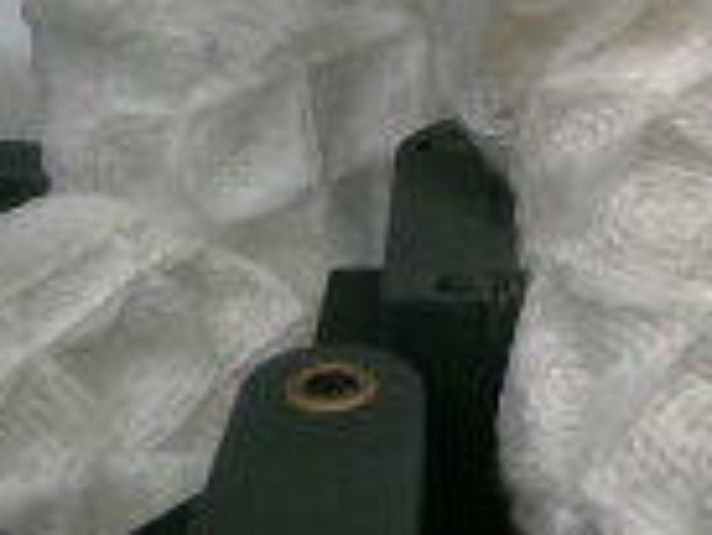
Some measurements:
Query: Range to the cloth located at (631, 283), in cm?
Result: Around 7.5 cm
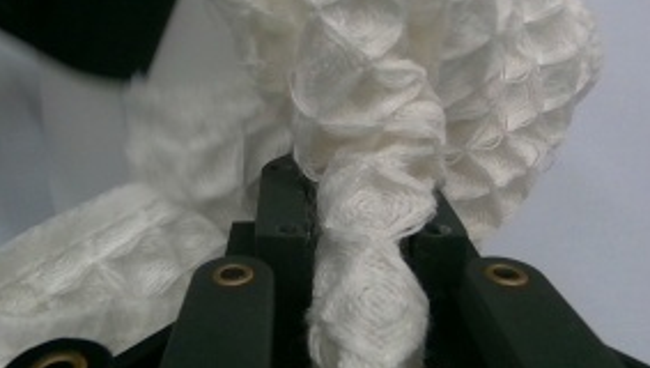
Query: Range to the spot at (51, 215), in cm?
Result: Around 18.2 cm
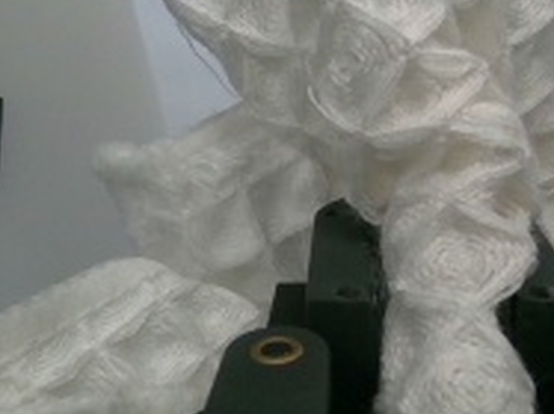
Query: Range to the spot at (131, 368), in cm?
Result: Around 10.0 cm
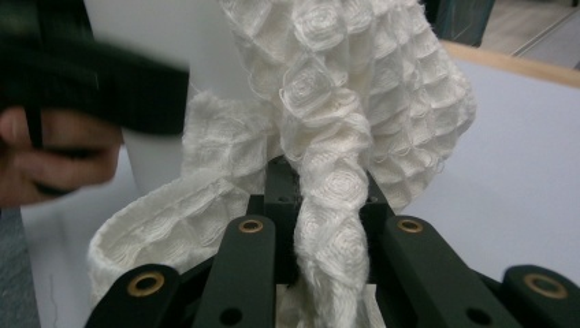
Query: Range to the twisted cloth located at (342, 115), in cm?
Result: Around 8.3 cm
